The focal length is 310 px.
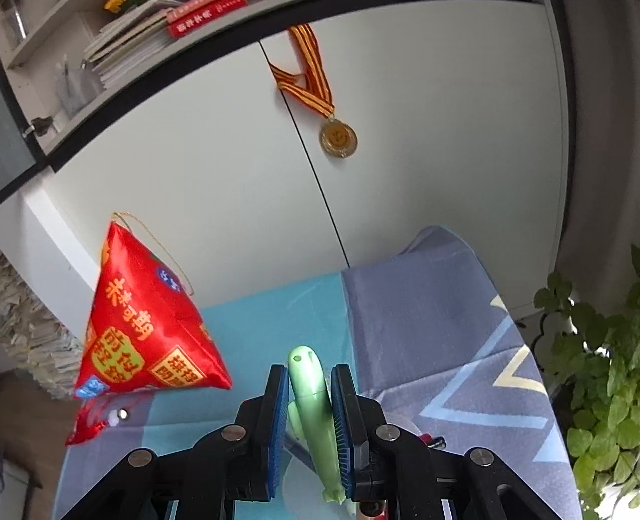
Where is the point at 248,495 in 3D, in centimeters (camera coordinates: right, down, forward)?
(-1.8, 5.9, 6.0)

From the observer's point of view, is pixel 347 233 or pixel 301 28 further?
pixel 347 233

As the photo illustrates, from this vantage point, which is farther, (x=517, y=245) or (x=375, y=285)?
(x=517, y=245)

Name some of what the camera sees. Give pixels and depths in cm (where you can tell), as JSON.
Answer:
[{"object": "green pen", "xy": [313, 403], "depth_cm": 10.7}, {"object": "pen cup", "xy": [318, 503]}]

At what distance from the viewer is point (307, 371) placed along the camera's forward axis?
0.363 ft

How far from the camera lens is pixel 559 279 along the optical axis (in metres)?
0.406

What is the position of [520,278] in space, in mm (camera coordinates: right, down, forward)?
(509, 33, 671)

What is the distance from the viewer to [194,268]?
617 mm

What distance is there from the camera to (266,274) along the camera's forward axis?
0.636m

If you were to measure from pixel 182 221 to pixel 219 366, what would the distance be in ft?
1.158

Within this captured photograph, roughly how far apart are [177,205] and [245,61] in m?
0.285

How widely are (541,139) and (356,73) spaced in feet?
1.242

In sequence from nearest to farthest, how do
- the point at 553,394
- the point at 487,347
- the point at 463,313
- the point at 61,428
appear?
the point at 487,347
the point at 463,313
the point at 553,394
the point at 61,428

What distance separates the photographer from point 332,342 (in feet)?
0.995

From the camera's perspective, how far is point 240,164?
1.616 feet

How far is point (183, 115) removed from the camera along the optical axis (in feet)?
1.421

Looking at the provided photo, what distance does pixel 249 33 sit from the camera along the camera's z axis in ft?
1.227

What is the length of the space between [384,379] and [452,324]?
0.278 feet
